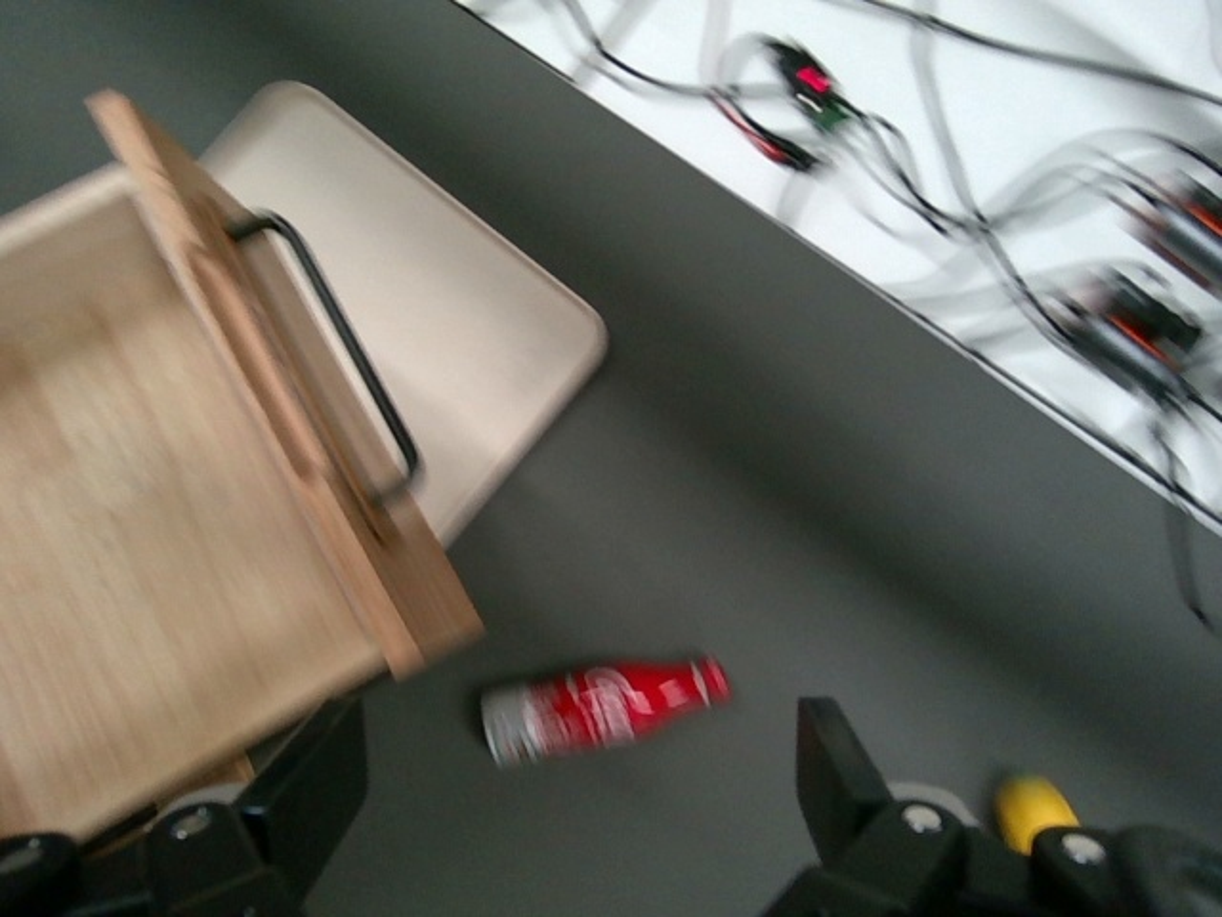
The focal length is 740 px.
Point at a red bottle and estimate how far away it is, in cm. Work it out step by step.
Location: (602, 707)
Edge pixels: (481, 730), (728, 680)
Size in pixels = √((728 - 481)² + (730 - 680)²) = 252 px
Physical size ≈ 20.2 cm
Distance from the camera = focal length × physical size / size in pixels = 740 × 20.2 / 252 = 59.3 cm
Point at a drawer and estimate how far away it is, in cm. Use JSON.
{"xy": [153, 572], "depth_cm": 37.5}
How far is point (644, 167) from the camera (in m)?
0.66
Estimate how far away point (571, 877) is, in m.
0.60
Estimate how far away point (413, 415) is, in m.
0.64
